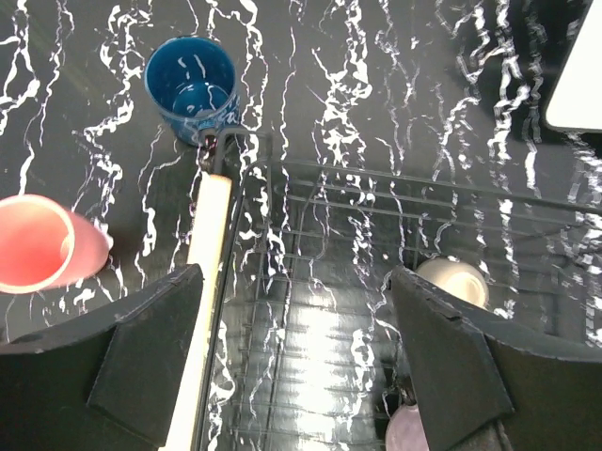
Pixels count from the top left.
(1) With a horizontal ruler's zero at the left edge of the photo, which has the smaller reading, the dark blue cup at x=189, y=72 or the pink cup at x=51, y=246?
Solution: the pink cup
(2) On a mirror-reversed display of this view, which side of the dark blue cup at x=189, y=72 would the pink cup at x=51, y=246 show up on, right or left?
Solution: right
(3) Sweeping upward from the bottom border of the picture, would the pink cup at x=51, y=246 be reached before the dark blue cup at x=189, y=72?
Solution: yes
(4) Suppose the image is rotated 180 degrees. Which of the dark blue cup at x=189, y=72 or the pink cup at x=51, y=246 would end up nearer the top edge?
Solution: the pink cup
